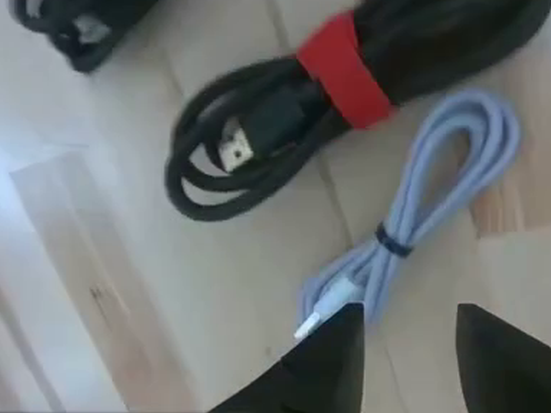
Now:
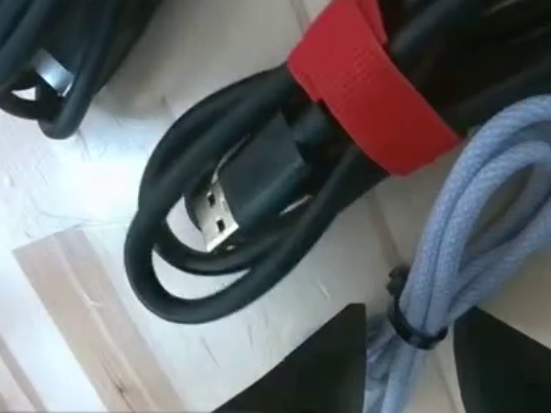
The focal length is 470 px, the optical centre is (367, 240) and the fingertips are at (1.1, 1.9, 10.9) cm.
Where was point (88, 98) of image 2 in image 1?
[113, 45]
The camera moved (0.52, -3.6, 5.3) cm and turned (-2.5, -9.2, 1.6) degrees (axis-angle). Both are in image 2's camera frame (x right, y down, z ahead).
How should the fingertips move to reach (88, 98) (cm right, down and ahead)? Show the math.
Match in image 1: (113, 45)
Lens distortion: small
Without the rotation = (113, 45) rotated by (2.5, 9.2, -1.6) degrees = (195, 41)
Disparity in x = 195 − 88 = 107 px
Pixels from centre = 195 − 367 = -172 px
Depth = (focal length × move right − pixels from centre × move ahead) ÷ disparity = (470 × 0.52 − (-172) × 5.3) ÷ 107 = (244.4 − (-911.6)) ÷ 107 = 1156 ÷ 107 = 10.8 cm
Right of the camera = (x − centre x) × depth ÷ focal length = (88 − 367) × 10.8 ÷ 470 = -6.4 cm
Down from the camera = (y − centre y) × depth ÷ focal length = (98 − 240) × 10.8 ÷ 470 = -3.3 cm
From the fingertips = (right, down, depth) − fingertips = (-6.4, -3.3, 10.8) − (1.1, 1.9, 10.9) = (-7.5, -5.2, -0.1) cm
If I closed now, would that point be between the fingertips? no
